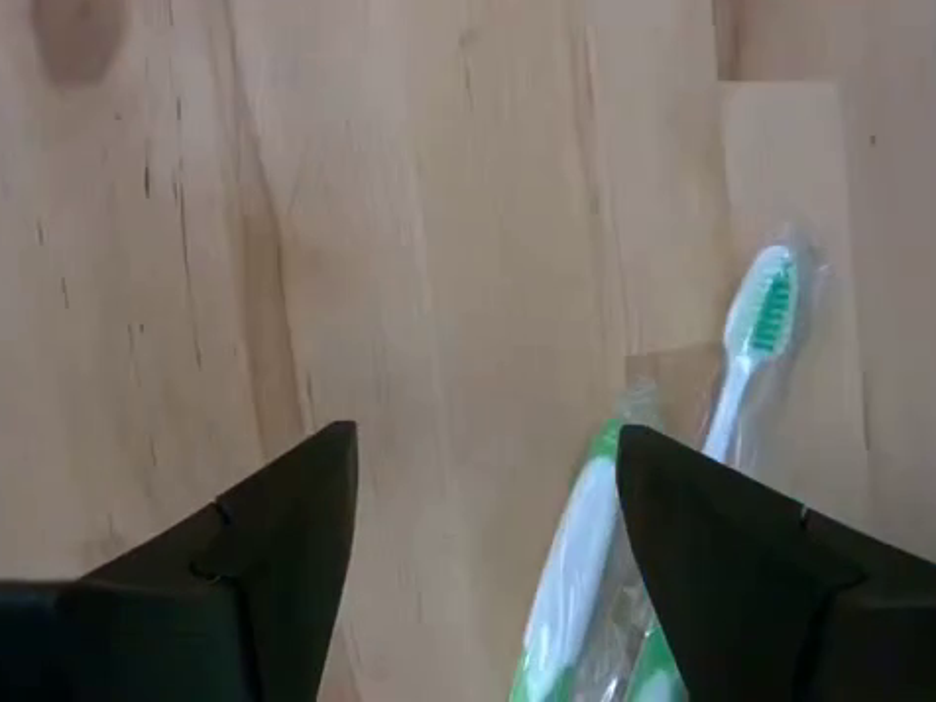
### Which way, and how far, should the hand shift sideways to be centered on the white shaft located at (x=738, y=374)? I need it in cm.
Right by 7.7 centimeters.

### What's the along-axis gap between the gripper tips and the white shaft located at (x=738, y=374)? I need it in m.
Roughly 0.071 meters.

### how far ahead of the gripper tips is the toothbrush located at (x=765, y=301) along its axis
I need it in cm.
Roughly 7.9 centimeters.

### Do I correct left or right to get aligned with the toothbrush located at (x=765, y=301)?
Right.

